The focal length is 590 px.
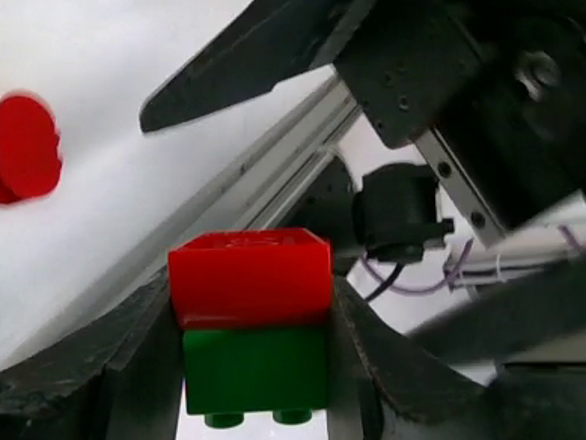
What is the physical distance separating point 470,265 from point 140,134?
1.911 ft

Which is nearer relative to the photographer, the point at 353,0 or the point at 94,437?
the point at 94,437

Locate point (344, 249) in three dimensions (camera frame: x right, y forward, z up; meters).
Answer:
(0.049, 0.575, -0.028)

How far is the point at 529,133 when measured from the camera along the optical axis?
7.41 inches

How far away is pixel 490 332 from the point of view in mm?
148

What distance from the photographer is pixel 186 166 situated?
1.583 feet

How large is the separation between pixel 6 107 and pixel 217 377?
265 millimetres

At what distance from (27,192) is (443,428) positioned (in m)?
0.33

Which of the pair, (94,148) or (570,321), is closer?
(570,321)

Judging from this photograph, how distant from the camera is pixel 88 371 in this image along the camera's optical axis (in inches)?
3.21

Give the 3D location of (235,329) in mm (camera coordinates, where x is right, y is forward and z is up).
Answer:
(-12, 126, -23)

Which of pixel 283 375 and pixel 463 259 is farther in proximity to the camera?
pixel 463 259

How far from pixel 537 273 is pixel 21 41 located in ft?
1.16

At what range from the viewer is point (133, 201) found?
43.3 cm

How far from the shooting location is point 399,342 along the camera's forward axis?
0.10 meters

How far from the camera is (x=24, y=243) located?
1.178ft

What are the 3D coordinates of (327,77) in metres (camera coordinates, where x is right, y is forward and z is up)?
(0.040, 0.691, 0.166)

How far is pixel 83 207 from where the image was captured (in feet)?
1.30

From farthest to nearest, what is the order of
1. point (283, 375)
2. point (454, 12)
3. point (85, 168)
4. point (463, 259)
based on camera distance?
point (463, 259), point (85, 168), point (454, 12), point (283, 375)

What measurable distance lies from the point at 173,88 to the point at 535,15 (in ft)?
0.35

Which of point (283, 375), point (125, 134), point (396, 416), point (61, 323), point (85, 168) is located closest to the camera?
point (396, 416)

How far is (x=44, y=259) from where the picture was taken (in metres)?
0.37

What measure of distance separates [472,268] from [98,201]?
61.5 centimetres
